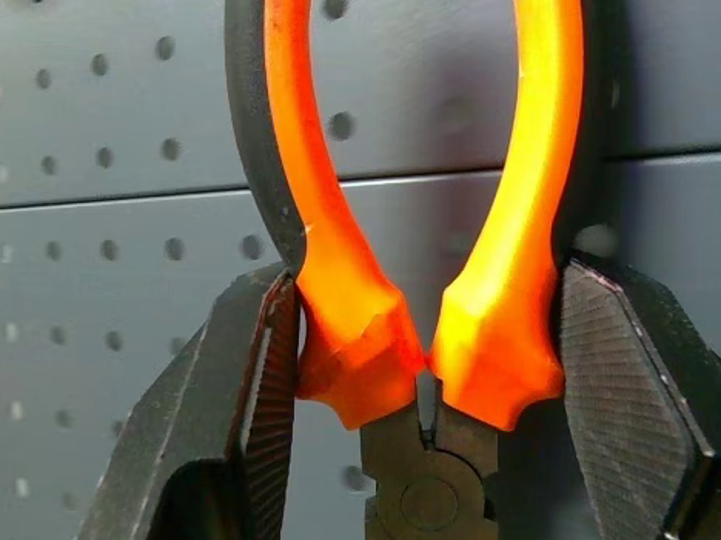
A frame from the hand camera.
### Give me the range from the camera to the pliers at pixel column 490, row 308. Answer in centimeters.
~8.5 centimeters

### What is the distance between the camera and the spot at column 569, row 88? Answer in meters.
~0.085 meters

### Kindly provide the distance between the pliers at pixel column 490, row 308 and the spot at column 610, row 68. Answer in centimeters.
~4.0 centimeters

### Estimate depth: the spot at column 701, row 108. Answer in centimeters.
~9.3 centimeters

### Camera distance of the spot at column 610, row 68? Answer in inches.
~3.5 inches

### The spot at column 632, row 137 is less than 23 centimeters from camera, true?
yep

